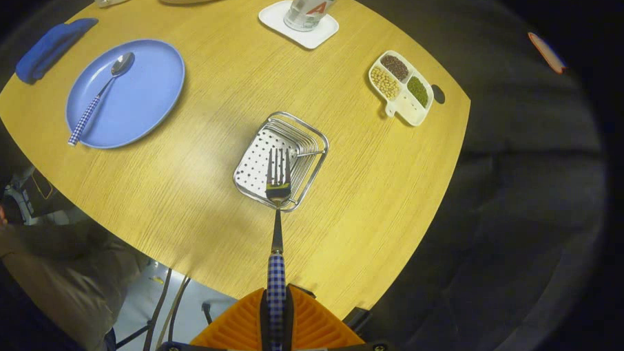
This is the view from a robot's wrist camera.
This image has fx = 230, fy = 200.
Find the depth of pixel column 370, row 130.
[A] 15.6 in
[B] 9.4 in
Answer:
[A] 15.6 in
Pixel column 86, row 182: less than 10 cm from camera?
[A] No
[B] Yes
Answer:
[A] No
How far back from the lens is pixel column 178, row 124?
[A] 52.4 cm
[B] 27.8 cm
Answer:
[B] 27.8 cm
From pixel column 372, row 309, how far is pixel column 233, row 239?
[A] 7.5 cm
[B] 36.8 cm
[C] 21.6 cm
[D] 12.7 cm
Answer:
[B] 36.8 cm
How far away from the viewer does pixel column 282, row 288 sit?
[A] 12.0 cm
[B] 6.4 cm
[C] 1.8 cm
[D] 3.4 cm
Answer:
[A] 12.0 cm
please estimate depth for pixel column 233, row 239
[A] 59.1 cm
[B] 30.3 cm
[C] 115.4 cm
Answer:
[B] 30.3 cm
